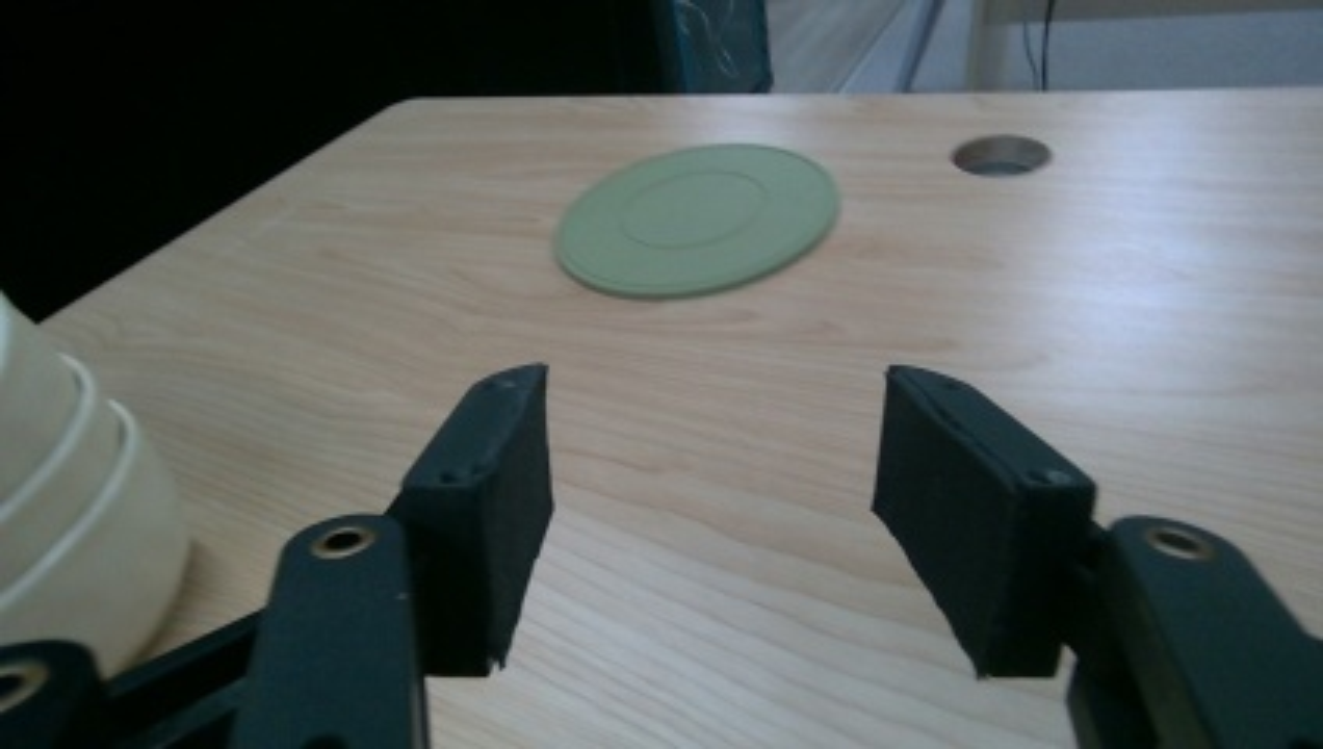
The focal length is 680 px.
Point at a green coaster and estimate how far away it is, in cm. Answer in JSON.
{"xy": [703, 216], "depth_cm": 37.4}
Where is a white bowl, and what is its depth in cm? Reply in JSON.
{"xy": [95, 594], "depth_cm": 20.8}
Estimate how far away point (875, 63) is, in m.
2.132
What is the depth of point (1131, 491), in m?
0.210
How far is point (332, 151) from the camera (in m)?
0.599
